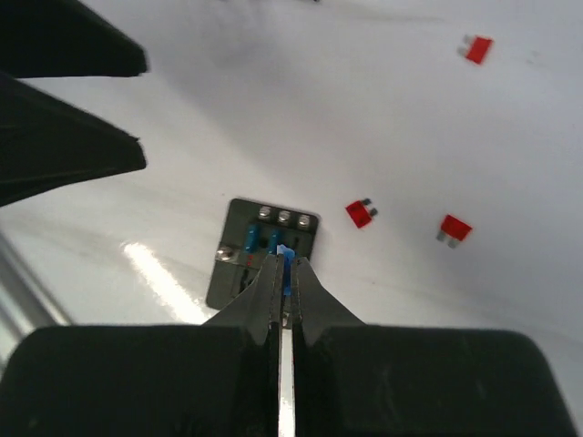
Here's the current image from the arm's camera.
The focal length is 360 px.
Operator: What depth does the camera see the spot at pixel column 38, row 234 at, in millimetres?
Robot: 308 millimetres
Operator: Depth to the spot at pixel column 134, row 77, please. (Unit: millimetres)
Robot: 307 millimetres
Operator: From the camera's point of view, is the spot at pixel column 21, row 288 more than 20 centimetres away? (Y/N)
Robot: Y
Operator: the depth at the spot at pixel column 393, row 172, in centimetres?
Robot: 26.3 centimetres
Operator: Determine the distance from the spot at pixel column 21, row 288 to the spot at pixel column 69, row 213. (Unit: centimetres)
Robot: 7.8 centimetres
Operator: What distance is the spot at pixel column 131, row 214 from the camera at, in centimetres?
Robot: 29.4 centimetres
